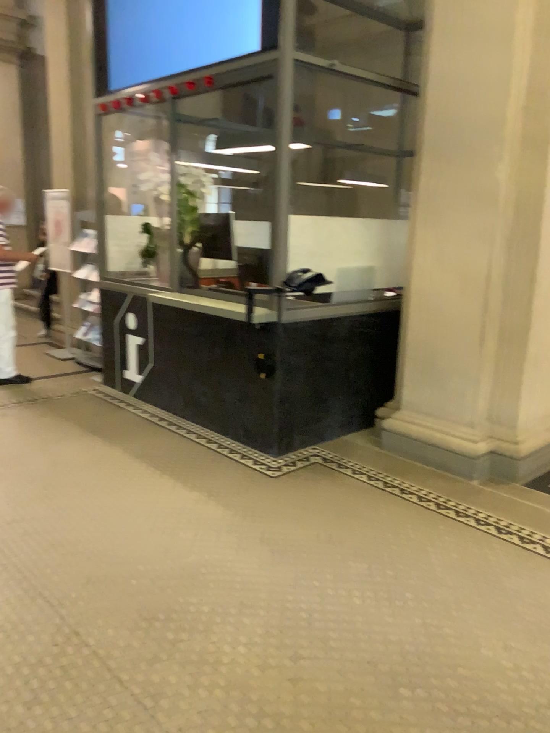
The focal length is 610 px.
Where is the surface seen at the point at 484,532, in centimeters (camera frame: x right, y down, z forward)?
(106, 86, 309)

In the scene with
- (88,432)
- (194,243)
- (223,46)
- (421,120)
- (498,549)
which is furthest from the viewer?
(194,243)

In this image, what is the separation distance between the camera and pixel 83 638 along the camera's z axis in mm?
2246

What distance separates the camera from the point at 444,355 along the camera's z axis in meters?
3.88

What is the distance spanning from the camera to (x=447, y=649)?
2.24m

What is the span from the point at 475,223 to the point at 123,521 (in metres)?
2.62

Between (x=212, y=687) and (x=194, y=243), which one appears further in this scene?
(x=194, y=243)

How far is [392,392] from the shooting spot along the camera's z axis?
4719 mm

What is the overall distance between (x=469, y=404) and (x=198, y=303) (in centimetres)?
190

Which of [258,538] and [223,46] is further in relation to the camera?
[223,46]

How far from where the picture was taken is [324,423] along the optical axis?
4.35 meters

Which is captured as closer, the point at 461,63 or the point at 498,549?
the point at 498,549

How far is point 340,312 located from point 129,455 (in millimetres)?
1735

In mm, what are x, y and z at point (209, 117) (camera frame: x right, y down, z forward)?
(-500, -1843, 4527)

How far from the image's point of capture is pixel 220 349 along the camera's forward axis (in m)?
4.32

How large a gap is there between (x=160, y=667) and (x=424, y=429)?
2.40 meters

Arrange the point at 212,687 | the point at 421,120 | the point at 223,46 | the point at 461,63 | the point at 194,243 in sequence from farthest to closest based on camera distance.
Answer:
1. the point at 194,243
2. the point at 223,46
3. the point at 421,120
4. the point at 461,63
5. the point at 212,687

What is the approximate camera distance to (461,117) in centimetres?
358

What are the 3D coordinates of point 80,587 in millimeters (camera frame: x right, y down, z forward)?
(-824, 936, 2551)

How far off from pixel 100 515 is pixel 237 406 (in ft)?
4.47

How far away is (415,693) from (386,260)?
320 centimetres

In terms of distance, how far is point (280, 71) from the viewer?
11.6ft

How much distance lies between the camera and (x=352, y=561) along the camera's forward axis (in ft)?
9.23
